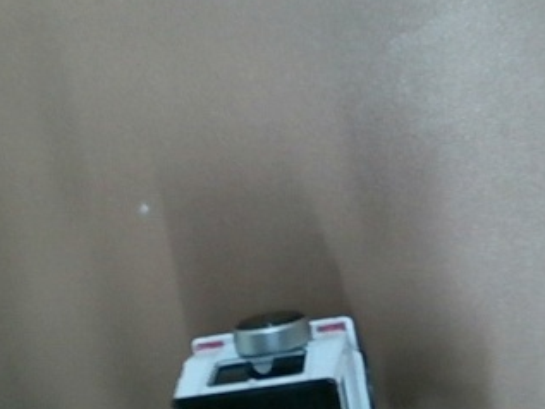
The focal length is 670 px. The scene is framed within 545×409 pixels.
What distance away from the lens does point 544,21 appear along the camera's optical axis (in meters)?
0.197

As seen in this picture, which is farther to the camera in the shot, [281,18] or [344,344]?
[281,18]

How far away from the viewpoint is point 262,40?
21.0 centimetres

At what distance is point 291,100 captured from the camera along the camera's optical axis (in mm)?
210

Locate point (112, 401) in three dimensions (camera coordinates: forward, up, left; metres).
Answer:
(0.224, -0.067, 0.054)

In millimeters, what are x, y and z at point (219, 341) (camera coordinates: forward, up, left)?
(194, -40, 15)

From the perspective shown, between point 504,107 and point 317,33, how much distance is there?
0.061m

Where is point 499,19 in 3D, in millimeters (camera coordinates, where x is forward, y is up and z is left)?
(199, 55, -68)

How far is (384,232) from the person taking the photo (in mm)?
208

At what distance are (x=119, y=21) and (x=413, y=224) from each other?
112 mm

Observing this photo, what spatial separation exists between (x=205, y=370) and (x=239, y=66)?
0.095 metres

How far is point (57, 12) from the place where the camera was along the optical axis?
0.718ft

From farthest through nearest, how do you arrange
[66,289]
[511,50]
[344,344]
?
[66,289], [511,50], [344,344]

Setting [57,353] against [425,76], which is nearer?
[425,76]

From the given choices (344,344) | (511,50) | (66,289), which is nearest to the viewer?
(344,344)

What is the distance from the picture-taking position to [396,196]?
0.678ft

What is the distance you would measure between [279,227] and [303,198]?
0.040 ft

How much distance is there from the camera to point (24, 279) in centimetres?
22.6

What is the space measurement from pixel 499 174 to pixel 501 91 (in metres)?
0.025

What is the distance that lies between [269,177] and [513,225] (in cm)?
7.8

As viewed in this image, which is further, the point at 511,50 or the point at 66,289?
the point at 66,289

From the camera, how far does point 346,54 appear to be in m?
0.207

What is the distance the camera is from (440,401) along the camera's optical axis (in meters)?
0.208
